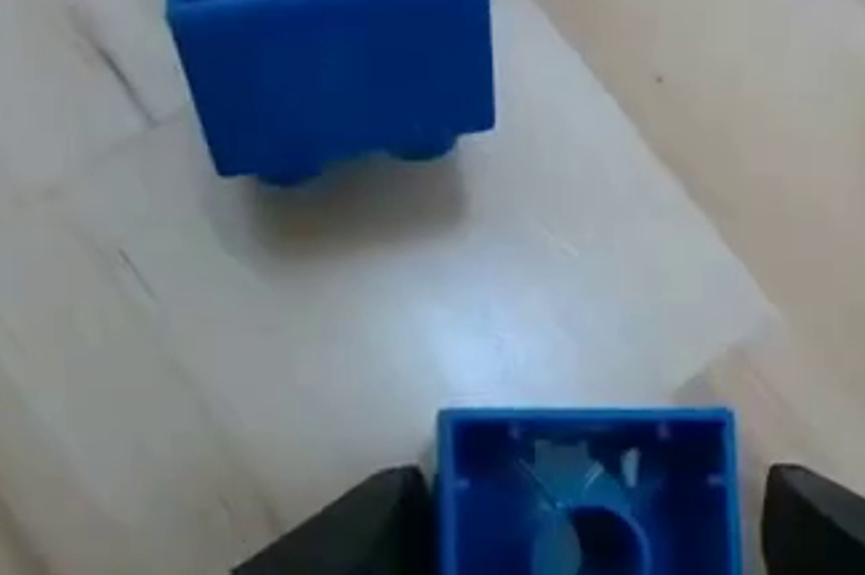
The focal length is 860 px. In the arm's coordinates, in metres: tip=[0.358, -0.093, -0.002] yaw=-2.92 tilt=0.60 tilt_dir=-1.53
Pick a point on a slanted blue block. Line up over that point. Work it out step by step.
Slanted blue block: pixel (589, 515)
Where the gripper would land: (591, 507)
Gap right in the picture ≈ -0.003 m
Gap up in the picture ≈ -0.001 m
Picture right, in the arm's axes = (cos(yaw), sin(yaw)) = (cos(-2.92), sin(-2.92)) = (-0.976, -0.220)
Picture up, in the arm's axes = (-sin(yaw), cos(yaw)) = (0.220, -0.976)
Move = gap right * picture right + gap up * picture up = -0.003 * (-0.976, -0.220) + (-0.001) * (0.220, -0.976) = (0.003, 0.002) m
New position = tip + move = (0.358, -0.093) + (0.003, 0.002) = (0.361, -0.091) m
Distance to move = sqrt(0.003^2 + 0.002^2) = 0.004 m
Already lined up (within 0.02 m)? 0.004 < 0.02, so yes
